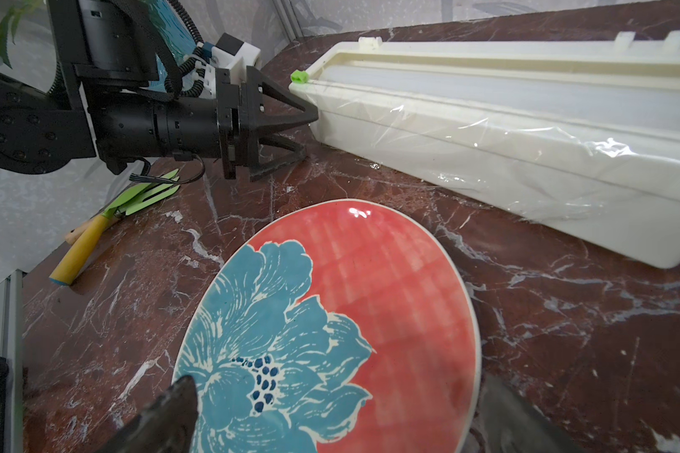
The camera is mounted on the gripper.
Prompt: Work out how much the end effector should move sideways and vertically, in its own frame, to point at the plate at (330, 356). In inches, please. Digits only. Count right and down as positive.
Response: [-0.2, 3.0]

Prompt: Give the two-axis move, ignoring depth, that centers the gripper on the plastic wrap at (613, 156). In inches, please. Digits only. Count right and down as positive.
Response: [5.3, -2.1]

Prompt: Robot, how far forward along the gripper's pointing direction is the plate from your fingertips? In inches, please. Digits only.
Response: 3.0

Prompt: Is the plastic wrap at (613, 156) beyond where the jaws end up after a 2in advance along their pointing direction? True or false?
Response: True.

